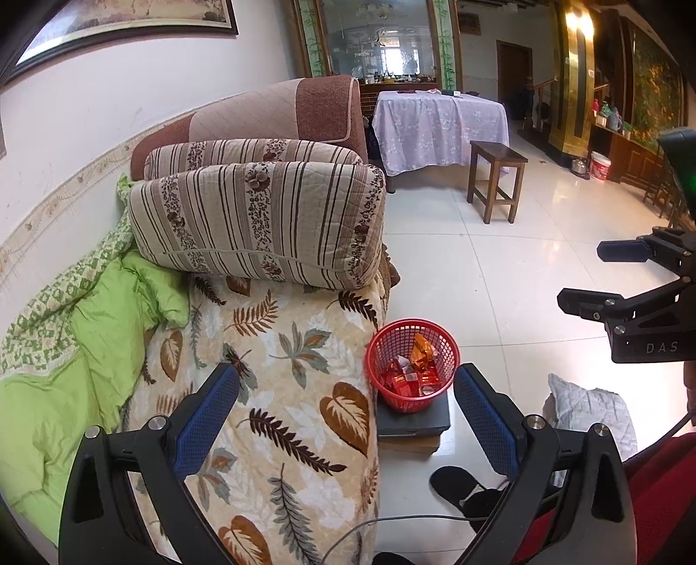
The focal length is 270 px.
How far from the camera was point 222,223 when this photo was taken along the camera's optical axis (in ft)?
2.04

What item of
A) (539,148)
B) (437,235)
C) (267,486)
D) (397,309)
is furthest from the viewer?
(539,148)

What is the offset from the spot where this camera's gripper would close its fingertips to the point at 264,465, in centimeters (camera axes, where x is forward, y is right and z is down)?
(29.2, -16.1, 31.0)

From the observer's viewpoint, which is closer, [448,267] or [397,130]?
[448,267]

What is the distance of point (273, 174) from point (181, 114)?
1.19m

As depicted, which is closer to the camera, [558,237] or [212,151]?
[212,151]

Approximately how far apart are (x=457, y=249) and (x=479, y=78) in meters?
4.81

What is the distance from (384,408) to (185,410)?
0.65 metres

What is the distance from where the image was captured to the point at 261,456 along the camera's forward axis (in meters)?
0.44

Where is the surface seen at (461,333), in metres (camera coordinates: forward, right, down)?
(1.057, 0.487, 0.186)

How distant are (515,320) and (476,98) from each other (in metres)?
1.71

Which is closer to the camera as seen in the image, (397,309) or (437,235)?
(397,309)

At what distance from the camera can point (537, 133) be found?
3218mm

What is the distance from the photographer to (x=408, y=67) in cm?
235.4

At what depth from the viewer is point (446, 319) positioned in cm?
112.1

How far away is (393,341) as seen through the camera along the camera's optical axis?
65.4cm

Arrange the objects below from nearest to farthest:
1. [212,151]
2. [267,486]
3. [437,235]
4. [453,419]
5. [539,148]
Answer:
[267,486] → [212,151] → [453,419] → [437,235] → [539,148]

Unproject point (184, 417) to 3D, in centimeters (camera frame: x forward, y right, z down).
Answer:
(7.5, -5.8, 4.6)

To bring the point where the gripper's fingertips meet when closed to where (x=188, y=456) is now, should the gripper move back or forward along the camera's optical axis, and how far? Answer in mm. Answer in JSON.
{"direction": "back", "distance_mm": 64}

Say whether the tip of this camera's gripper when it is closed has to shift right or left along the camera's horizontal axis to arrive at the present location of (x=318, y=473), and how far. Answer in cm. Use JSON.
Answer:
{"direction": "left", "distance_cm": 5.2}

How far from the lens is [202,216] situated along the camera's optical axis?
1.994 ft

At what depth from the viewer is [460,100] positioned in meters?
1.39

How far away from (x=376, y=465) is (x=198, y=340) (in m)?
0.58

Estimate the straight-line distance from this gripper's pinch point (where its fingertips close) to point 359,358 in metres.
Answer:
0.48

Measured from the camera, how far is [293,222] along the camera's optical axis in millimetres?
593

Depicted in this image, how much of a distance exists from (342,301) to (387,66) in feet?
10.63

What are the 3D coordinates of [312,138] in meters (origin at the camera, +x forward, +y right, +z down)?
(0.700, -0.103, -0.446)
